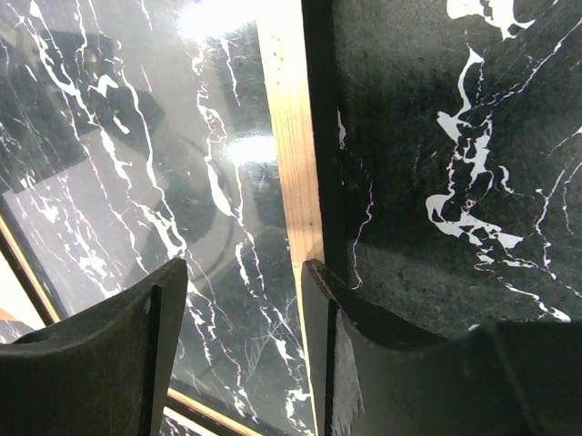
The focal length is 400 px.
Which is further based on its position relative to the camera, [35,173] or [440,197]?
[35,173]

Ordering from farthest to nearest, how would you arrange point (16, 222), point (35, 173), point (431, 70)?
point (16, 222) > point (35, 173) > point (431, 70)

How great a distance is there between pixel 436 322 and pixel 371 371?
114 mm

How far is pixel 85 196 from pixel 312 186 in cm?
18.1

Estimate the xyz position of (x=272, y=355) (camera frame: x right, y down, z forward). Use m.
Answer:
(-0.012, 0.083, 0.236)

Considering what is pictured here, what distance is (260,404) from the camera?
0.276 metres

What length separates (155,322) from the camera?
10.2cm

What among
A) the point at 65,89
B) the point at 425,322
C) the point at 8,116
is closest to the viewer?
the point at 425,322

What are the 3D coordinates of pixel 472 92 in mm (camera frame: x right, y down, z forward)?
(51, -36, 116)

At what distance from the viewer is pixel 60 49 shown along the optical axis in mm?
189

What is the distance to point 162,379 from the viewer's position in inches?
4.32

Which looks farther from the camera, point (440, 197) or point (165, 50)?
point (165, 50)

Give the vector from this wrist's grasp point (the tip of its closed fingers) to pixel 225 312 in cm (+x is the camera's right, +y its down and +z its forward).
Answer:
(-2.2, 3.9, 9.0)

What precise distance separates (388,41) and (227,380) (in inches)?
9.74

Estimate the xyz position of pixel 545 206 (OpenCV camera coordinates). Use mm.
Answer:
(76, -3, 123)

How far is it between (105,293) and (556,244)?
302 millimetres

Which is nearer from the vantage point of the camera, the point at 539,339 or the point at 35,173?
the point at 539,339

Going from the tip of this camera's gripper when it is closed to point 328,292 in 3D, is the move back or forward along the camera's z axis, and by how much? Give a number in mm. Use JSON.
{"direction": "back", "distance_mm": 42}

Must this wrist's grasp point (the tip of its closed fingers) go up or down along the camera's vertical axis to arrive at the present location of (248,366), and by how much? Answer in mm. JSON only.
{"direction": "down", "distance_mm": 79}

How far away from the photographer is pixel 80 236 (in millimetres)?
282

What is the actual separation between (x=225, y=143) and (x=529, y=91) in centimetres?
10.9

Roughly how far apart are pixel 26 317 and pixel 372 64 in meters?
0.506

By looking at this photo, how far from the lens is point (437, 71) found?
0.117 meters

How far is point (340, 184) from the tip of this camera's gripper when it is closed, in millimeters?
49

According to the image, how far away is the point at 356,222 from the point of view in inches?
6.21

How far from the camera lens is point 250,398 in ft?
0.915

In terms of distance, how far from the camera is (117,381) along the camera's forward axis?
75 mm
